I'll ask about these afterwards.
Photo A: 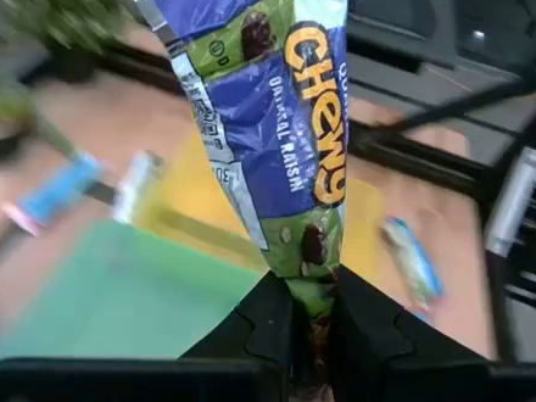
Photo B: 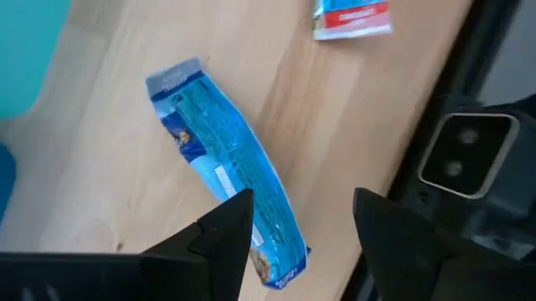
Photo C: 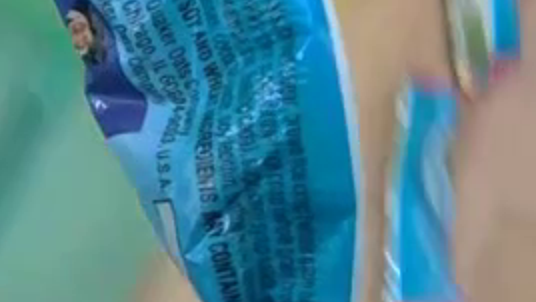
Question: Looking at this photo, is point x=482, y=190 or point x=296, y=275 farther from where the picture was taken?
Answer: Point x=482, y=190

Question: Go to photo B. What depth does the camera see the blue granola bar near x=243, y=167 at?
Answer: 141 millimeters

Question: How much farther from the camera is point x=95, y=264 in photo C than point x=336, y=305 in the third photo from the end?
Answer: 232 millimeters

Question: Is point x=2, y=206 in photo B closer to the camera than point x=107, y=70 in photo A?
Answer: Yes

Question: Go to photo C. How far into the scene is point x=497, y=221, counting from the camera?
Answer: 365 millimeters

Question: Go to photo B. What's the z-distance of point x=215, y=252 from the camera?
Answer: 63 millimeters

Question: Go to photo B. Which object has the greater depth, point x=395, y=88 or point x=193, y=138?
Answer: Point x=395, y=88

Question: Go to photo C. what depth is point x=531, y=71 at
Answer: 399 millimeters

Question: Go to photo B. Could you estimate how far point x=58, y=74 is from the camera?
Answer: 154 millimeters

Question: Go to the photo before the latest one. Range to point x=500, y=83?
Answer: 166 millimeters

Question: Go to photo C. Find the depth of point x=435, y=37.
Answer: 392 millimeters

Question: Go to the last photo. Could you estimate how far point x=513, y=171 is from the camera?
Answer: 377 millimeters

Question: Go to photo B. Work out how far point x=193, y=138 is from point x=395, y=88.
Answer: 129 millimeters

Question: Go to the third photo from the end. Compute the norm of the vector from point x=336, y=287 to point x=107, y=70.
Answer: 711 millimeters

